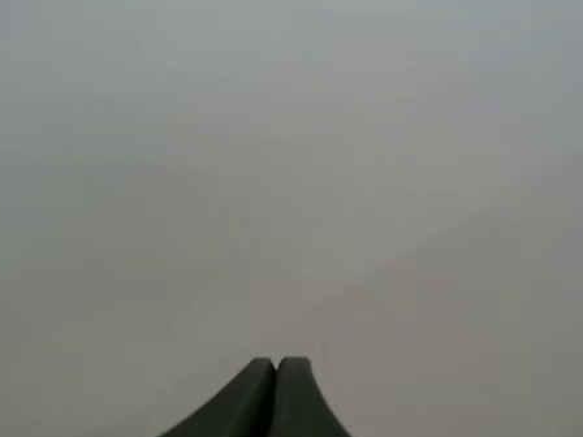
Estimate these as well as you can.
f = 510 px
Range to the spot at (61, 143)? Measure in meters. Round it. Maybe 0.32 m.
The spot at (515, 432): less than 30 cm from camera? no
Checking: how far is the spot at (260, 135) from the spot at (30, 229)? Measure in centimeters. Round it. About 16 cm apart.
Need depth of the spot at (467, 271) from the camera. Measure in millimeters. The spot at (467, 271) sits about 340 mm away.
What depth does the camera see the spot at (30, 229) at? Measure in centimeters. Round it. It's roughly 34 cm from the lens.
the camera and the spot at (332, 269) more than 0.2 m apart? yes
